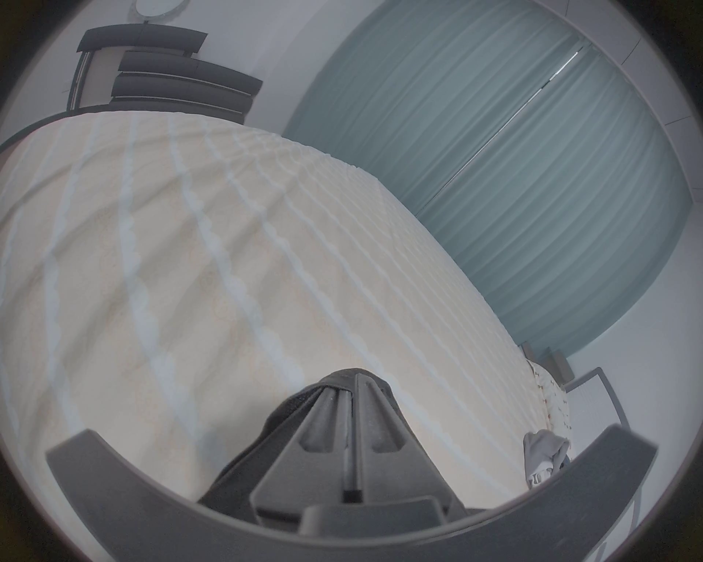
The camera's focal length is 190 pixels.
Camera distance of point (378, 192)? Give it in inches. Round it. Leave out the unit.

31

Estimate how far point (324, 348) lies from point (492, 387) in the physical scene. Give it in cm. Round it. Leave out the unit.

43

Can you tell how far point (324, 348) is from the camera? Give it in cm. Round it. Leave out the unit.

16

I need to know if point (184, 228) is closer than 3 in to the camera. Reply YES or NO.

NO

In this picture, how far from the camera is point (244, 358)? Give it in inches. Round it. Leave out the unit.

5

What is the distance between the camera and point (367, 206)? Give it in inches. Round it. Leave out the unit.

21

